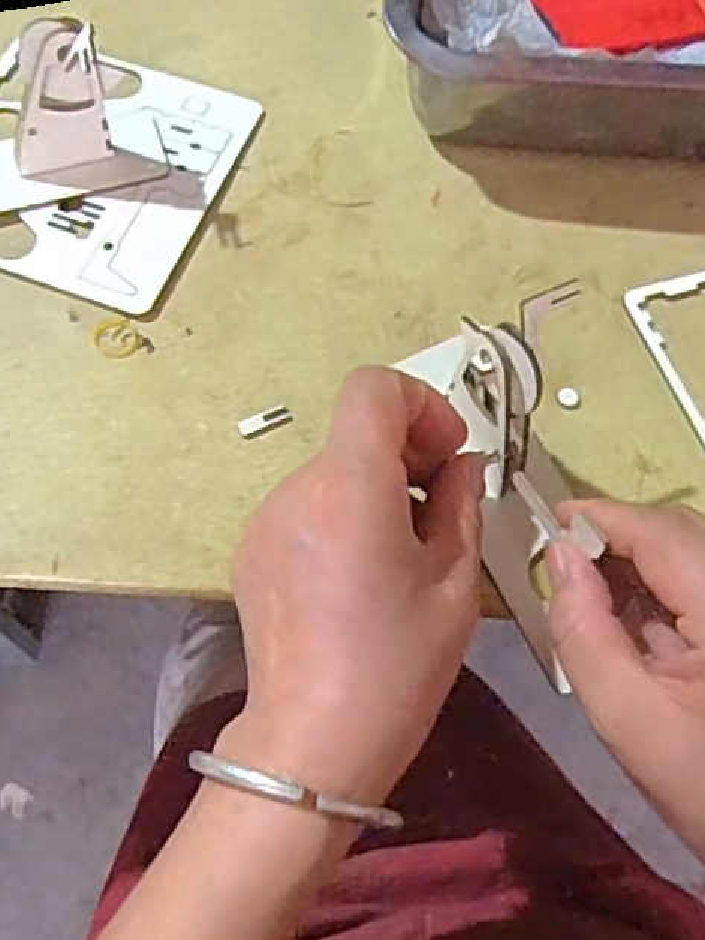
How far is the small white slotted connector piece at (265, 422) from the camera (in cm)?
37.2
